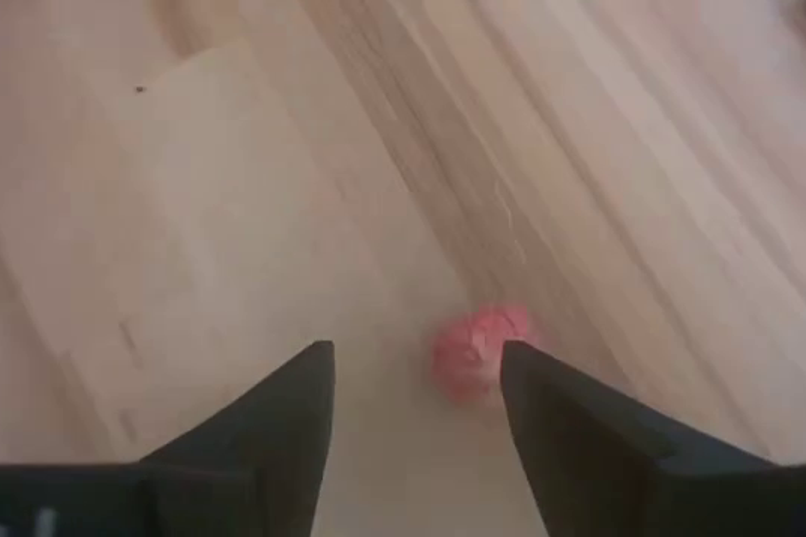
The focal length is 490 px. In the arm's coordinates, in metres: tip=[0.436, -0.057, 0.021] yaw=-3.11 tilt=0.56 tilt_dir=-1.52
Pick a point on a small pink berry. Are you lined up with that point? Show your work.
Small pink berry: pixel (476, 353)
Spot straight below the gripper: (415, 359)
Gap right in the picture ≈ 0.014 m
Gap up in the picture ≈ 0.001 m
Picture right, in the arm's axes = (cos(yaw), sin(yaw)) = (cos(-3.11), sin(-3.11)) = (-1.000, -0.032)
Picture up, in the arm's axes = (-sin(yaw), cos(yaw)) = (0.032, -1.000)
Move = gap right · picture right + gap up · picture up = 0.014 · (-1.000, -0.032) + 0.001 · (0.032, -1.000) = (-0.014, -0.001) m
New position = tip + move = (0.436, -0.057) + (-0.014, -0.001) = (0.422, -0.058) m
Length of the move = √((-0.014)² + (-0.001)²) = 0.014 m
Lined up (within 0.02 m)? 0.014 < 0.02, so yes
